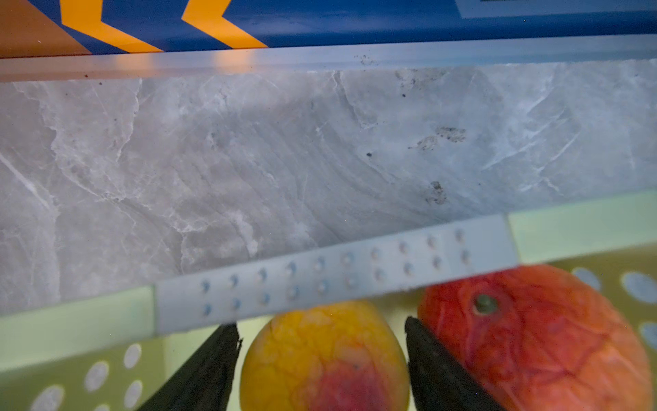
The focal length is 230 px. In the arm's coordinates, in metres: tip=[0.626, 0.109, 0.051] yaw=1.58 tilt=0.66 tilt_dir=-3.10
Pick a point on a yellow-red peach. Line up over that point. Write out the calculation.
Yellow-red peach: at (322, 356)
Going straight down, the gripper lands at: (322, 332)
Error right in the image: about 0.001 m
Error up in the image: about 0.001 m
Image right, in the arm's axes = (cos(yaw), sin(yaw)) = (cos(1.58), sin(1.58)) = (-0.009, 1.000)
Image up, in the arm's axes = (-sin(yaw), cos(yaw)) = (-1.000, -0.009)
Move = error right * image right + error up * image up = 0.001 * (-0.009, 1.000) + 0.001 * (-1.000, -0.009) = (-0.001, 0.001) m
Goal = tip + move = (0.626, 0.109) + (-0.001, 0.001) = (0.625, 0.110) m
Length of the move = sqrt((-0.001)^2 + 0.001^2) = 0.001 m
Lined up already (within 0.02 m)? 0.001 < 0.02, so yes
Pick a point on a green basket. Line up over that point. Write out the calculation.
Green basket: at (71, 330)
Going straight down, the gripper lands at: (322, 332)
Error right in the image: about -0.053 m
Error up in the image: about 0.014 m
Image right, in the arm's axes = (cos(yaw), sin(yaw)) = (cos(1.58), sin(1.58)) = (-0.009, 1.000)
Image up, in the arm's axes = (-sin(yaw), cos(yaw)) = (-1.000, -0.009)
Move = error right * image right + error up * image up = -0.053 * (-0.009, 1.000) + 0.014 * (-1.000, -0.009) = (-0.014, -0.053) m
Goal = tip + move = (0.626, 0.109) + (-0.014, -0.053) = (0.612, 0.056) m
Length of the move = sqrt((-0.014)^2 + (-0.053)^2) = 0.055 m
Lined up already (within 0.02 m)? 0.055 >= 0.02, so no
